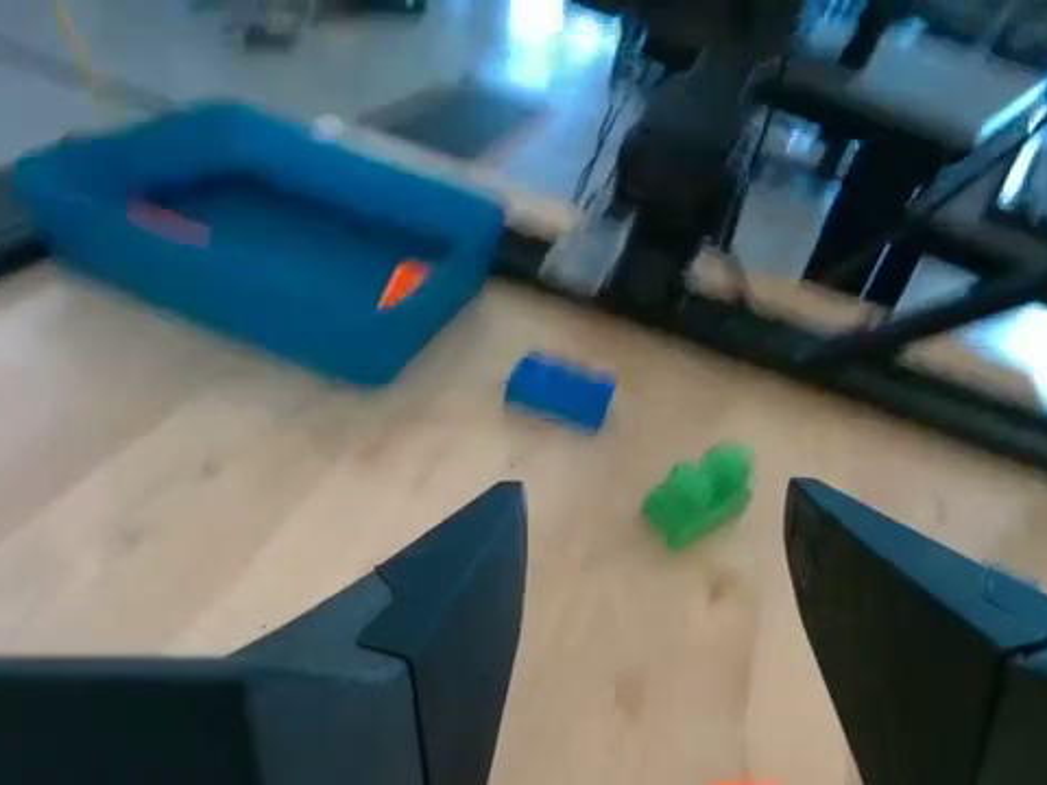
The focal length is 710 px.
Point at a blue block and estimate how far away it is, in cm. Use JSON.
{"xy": [559, 389], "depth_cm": 43.6}
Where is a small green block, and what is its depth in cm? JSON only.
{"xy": [699, 500], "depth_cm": 37.0}
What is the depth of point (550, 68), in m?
4.170
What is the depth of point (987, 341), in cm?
65.5
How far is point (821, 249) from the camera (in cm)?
79.8
